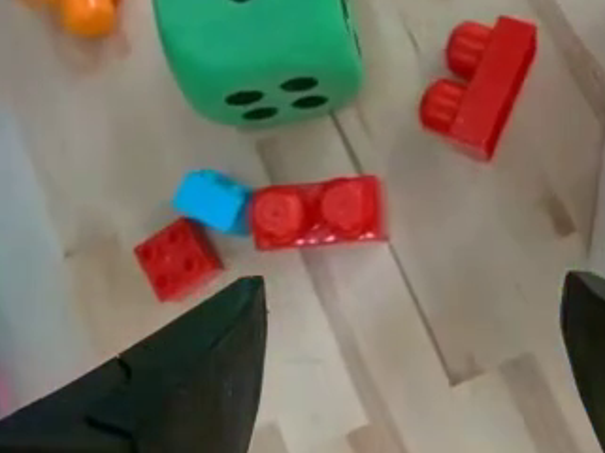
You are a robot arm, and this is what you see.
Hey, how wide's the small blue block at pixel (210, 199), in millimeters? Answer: Somewhere near 36mm.
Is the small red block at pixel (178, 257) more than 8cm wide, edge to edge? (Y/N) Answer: N.
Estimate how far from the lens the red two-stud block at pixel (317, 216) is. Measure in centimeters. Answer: Estimated at 28.6cm.
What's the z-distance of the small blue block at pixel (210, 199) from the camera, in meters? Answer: Looks like 0.294m.
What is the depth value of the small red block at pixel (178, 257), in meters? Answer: 0.305m from the camera.
